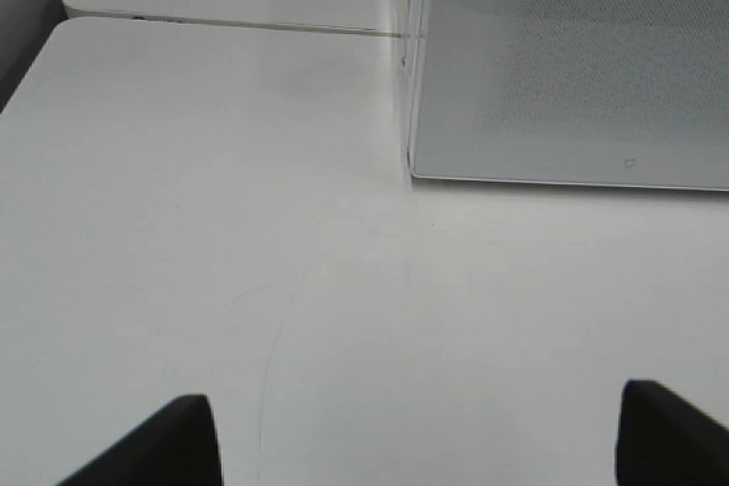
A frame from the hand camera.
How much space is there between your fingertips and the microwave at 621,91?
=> 41.0cm
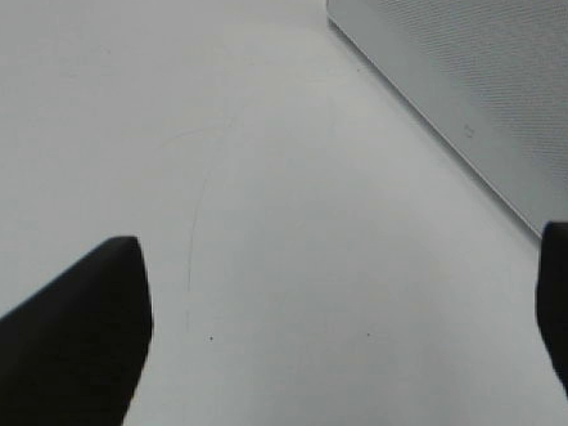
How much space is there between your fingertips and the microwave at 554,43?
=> 24.9cm
